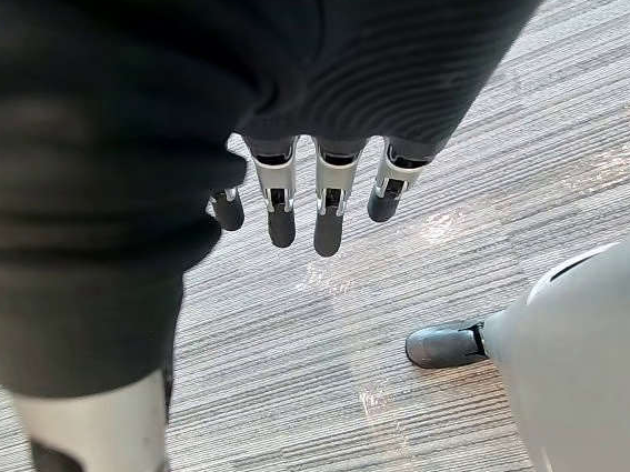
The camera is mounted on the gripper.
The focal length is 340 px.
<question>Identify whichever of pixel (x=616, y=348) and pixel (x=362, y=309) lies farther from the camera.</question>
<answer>pixel (x=362, y=309)</answer>
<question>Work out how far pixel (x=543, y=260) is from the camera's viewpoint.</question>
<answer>51 centimeters</answer>
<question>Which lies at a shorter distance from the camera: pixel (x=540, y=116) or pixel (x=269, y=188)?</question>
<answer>pixel (x=269, y=188)</answer>
